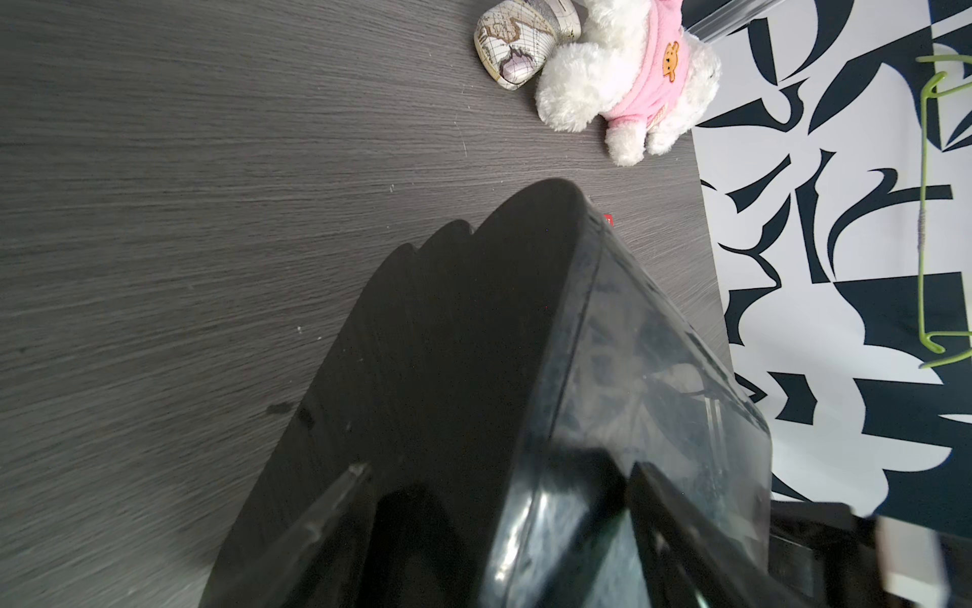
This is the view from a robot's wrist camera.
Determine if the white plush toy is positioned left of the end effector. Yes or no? no
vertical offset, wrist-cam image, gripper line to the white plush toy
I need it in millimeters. up 122 millimeters
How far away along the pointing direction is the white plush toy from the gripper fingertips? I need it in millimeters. 378 millimeters
